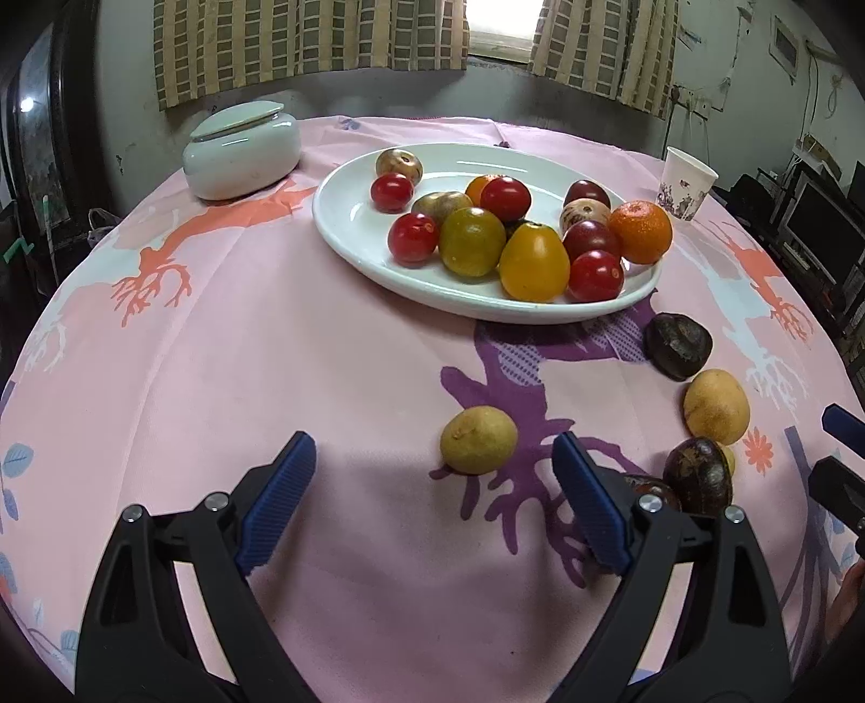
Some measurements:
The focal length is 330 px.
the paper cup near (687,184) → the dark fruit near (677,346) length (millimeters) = 260
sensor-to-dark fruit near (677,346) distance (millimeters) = 150
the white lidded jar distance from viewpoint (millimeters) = 238
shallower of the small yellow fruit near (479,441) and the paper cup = small yellow fruit
